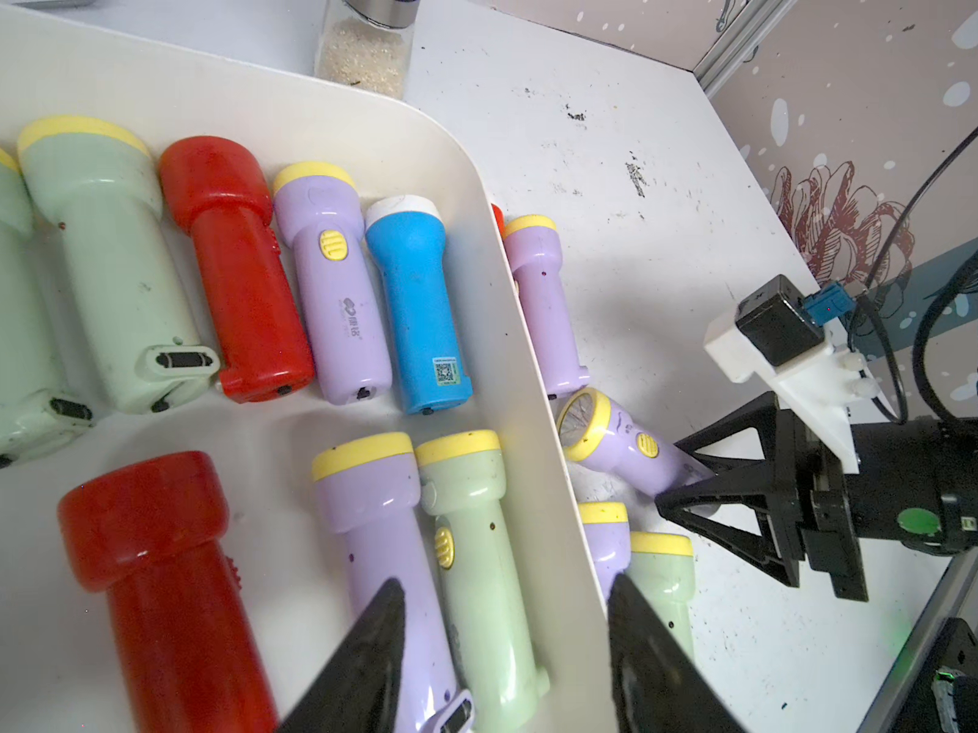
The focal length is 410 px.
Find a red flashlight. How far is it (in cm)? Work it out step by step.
Pixel: (211, 176)
Edges: (199, 137), (277, 396)
Size in the image = sqrt((277 - 199)^2 + (396 - 137)^2) = 270 px
Real size: about 12.5 cm
Depth = focal length * real size / size in the image = 410 * 12.5 / 270 = 19.0 cm
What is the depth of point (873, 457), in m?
0.21
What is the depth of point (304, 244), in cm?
21.2
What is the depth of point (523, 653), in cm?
18.4
